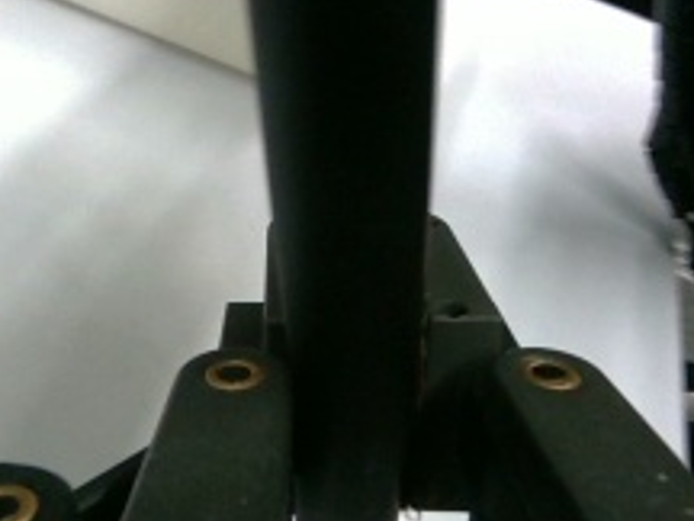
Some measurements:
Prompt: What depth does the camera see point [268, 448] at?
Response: Roughly 6.5 centimetres.

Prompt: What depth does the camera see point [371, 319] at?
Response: Roughly 6.8 centimetres.

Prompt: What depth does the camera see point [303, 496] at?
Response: Roughly 8.1 centimetres.

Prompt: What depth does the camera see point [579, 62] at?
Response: Roughly 41.7 centimetres.

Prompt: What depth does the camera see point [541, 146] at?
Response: Roughly 34.7 centimetres.

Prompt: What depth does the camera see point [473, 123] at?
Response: Roughly 34.4 centimetres.

